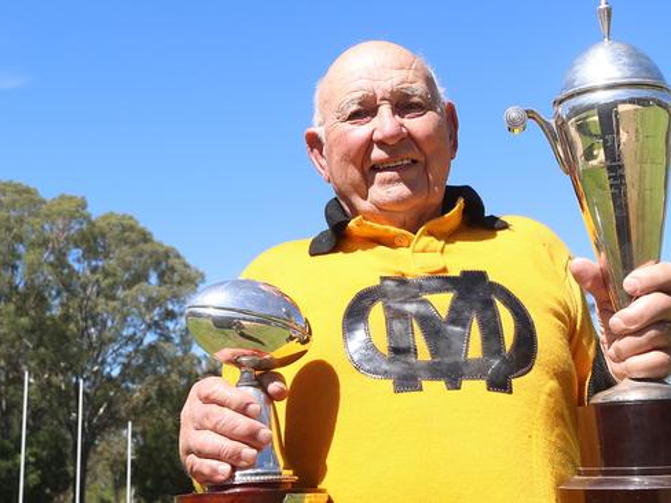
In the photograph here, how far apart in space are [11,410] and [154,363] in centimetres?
427

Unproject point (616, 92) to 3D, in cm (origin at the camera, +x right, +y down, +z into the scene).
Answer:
(54, -30, 169)

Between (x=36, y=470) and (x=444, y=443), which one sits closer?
(x=444, y=443)

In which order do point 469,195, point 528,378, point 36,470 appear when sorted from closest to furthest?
point 528,378
point 469,195
point 36,470

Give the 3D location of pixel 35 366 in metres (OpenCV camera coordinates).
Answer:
(-8.32, 3.18, 24.90)

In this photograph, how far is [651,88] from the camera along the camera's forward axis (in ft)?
5.59

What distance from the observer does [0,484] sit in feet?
78.8

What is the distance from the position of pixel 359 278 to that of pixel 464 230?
1.22 ft

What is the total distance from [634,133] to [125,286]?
26.0 meters

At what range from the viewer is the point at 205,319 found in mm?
1800

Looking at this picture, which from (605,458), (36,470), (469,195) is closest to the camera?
(605,458)

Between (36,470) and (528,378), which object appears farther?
(36,470)

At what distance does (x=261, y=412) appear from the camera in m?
1.78

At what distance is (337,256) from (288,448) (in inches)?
19.5

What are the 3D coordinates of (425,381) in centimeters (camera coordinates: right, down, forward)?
(19, 28, 192)

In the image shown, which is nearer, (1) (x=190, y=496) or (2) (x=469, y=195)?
(1) (x=190, y=496)

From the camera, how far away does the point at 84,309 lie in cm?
2608

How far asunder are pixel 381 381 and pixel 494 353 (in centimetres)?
26

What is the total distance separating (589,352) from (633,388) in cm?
52

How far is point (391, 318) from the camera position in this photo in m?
2.01

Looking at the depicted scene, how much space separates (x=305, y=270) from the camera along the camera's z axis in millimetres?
2198

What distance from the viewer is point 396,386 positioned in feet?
6.31

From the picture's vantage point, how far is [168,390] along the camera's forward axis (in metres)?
26.2
